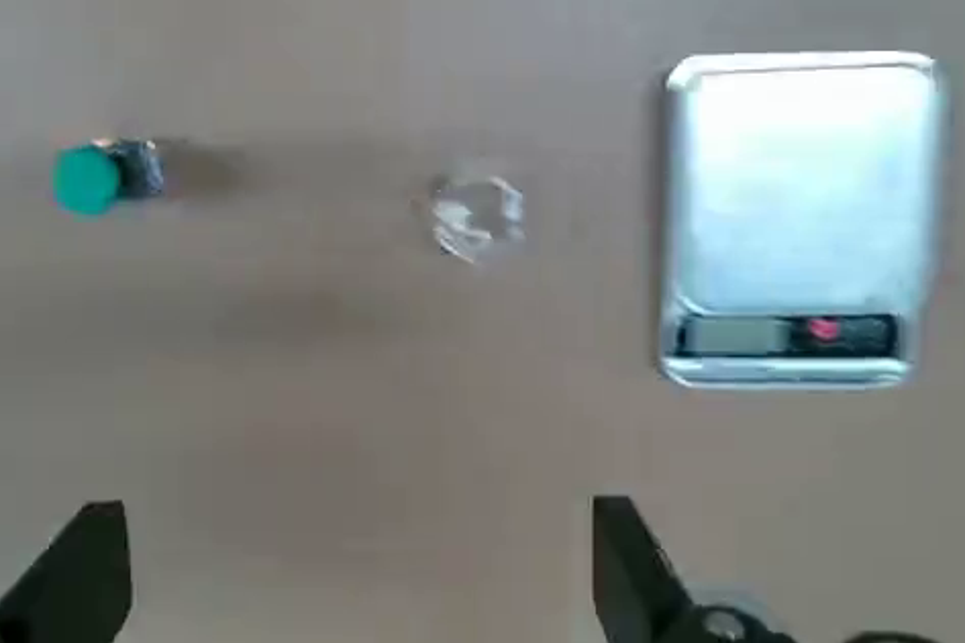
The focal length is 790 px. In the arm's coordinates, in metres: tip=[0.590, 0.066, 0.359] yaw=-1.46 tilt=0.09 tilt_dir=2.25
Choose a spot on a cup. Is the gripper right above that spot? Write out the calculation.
Cup: pixel (474, 217)
Where the gripper would land: (443, 219)
Error right in the picture: about 0.020 m
Error up in the picture: about 0.001 m
Picture right, in the arm's axes = (cos(yaw), sin(yaw)) = (cos(-1.46), sin(-1.46)) = (0.111, -0.994)
Picture up, in the arm's axes = (-sin(yaw), cos(yaw)) = (0.994, 0.111)
Move = error right * picture right + error up * picture up = 0.020 * (0.111, -0.994) + 0.001 * (0.994, 0.111) = (0.003, -0.020) m
Target = tip + move = (0.590, 0.066) + (0.003, -0.020) = (0.593, 0.046) m
Distance to move = sqrt(0.003^2 + (-0.020)^2) = 0.02022 m
Lined up (within 0.02 m)? 0.02022 >= 0.02, so no
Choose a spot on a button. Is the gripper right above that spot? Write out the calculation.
Button: pixel (96, 180)
Where the gripper would land: (443, 219)
Error right in the picture: about -0.187 m
Error up in the picture: about 0.034 m
Picture right, in the arm's axes = (cos(yaw), sin(yaw)) = (cos(-1.46), sin(-1.46)) = (0.111, -0.994)
Picture up, in the arm's axes = (-sin(yaw), cos(yaw)) = (0.994, 0.111)
Move = error right * picture right + error up * picture up = -0.187 * (0.111, -0.994) + 0.034 * (0.994, 0.111) = (0.013, 0.190) m
Target = tip + move = (0.590, 0.066) + (0.013, 0.190) = (0.603, 0.256) m
Distance to move = sqrt(0.013^2 + 0.190^2) = 0.190 m
Lined up (within 0.02 m)? 0.190 >= 0.02, so no
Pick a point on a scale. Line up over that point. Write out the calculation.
Scale: pixel (800, 217)
Where the gripper would land: (443, 219)
Error right in the picture: about 0.210 m
Error up in the picture: about 0.006 m
Picture right, in the arm's axes = (cos(yaw), sin(yaw)) = (cos(-1.46), sin(-1.46)) = (0.111, -0.994)
Picture up, in the arm's axes = (-sin(yaw), cos(yaw)) = (0.994, 0.111)
Move = error right * picture right + error up * picture up = 0.210 * (0.111, -0.994) + 0.006 * (0.994, 0.111) = (0.029, -0.208) m
Target = tip + move = (0.590, 0.066) + (0.029, -0.208) = (0.619, -0.142) m
Distance to move = sqrt(0.029^2 + (-0.208)^2) = 0.210 m
Lined up already (within 0.02 m)? 0.210 >= 0.02, so no
